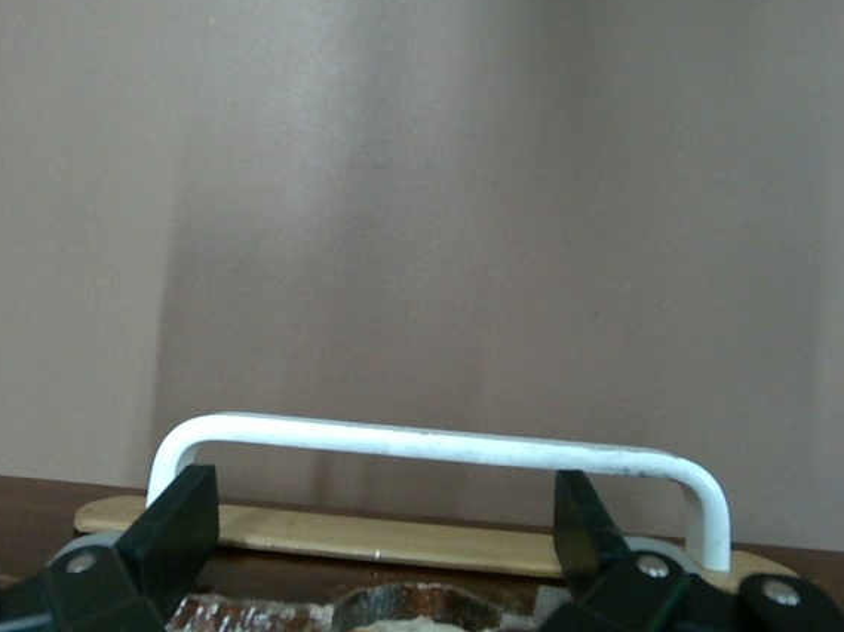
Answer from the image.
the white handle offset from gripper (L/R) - 87 millimeters right
